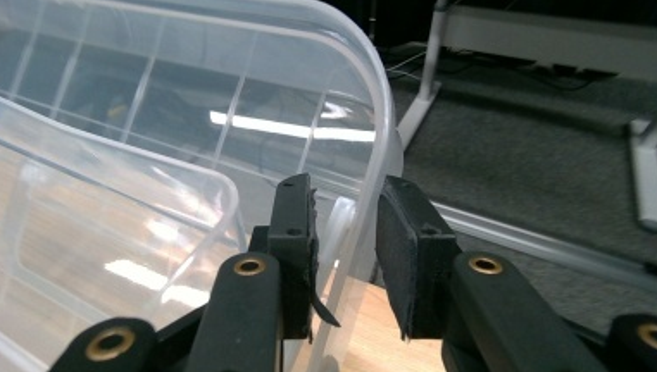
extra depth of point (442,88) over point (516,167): 32.0 cm
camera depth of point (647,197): 114.1 cm
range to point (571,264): 103.8 cm
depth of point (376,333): 26.5 cm
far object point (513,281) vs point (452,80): Point (452,80)
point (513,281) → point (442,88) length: 164.7 cm
